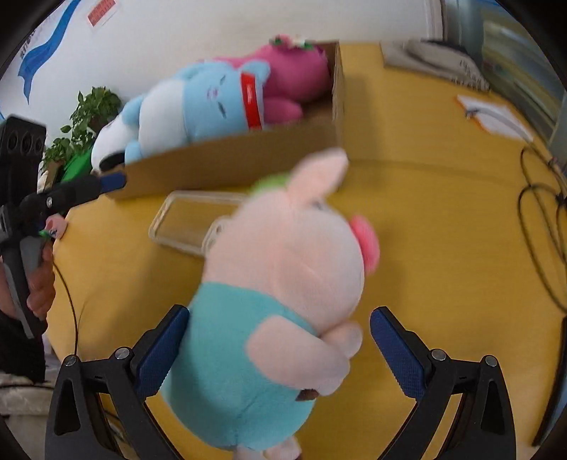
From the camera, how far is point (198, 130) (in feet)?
0.609

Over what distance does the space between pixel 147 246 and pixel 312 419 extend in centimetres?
26.6

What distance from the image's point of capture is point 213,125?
183 mm

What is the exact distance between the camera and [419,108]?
0.243 meters

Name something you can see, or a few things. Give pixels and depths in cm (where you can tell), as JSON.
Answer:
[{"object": "clear phone case", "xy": [191, 222]}, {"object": "panda plush", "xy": [109, 141], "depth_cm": 20.3}, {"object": "cardboard box", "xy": [226, 166]}, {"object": "pig plush", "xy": [283, 304], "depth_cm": 9.3}, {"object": "paper sheet", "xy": [492, 117]}, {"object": "potted plant", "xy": [88, 117]}]

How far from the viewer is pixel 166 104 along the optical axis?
0.547 ft

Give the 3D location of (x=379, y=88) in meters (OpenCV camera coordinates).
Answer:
(0.180, -0.284, 0.290)

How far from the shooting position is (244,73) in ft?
0.580

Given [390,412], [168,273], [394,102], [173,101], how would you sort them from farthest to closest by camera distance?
[394,102] → [168,273] → [173,101] → [390,412]

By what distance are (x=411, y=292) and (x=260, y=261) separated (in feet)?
0.424

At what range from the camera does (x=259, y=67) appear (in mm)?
194

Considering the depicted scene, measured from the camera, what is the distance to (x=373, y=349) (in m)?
0.138

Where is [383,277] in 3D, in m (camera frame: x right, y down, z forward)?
(0.085, 0.027, 0.163)

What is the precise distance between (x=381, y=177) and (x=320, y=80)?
159mm

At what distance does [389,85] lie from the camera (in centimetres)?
29.1

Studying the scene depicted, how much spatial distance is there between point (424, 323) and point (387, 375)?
5.0cm

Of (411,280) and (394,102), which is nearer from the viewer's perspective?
(411,280)

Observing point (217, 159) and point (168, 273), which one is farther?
point (168, 273)
